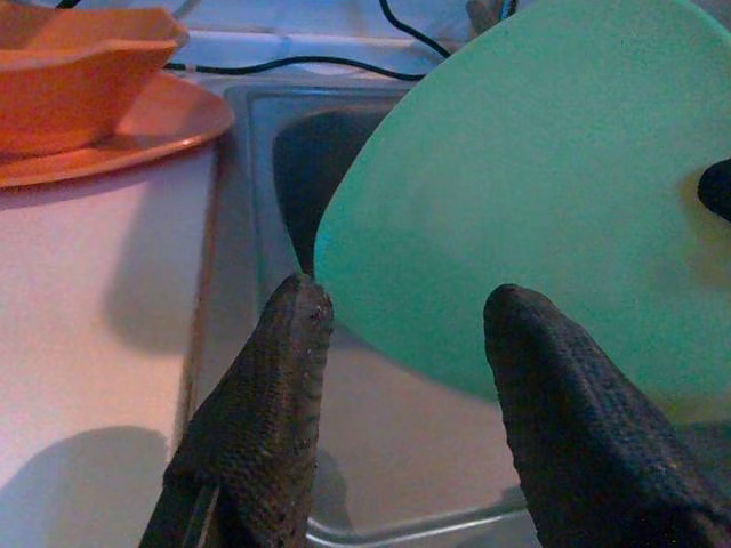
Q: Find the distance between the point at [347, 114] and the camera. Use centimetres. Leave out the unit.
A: 40.6
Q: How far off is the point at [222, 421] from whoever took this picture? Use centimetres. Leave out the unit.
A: 6.2
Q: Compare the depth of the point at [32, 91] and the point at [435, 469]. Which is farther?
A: point at [32, 91]
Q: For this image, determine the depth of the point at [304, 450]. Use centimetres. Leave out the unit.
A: 6.6
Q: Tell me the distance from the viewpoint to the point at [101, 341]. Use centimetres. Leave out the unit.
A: 14.9
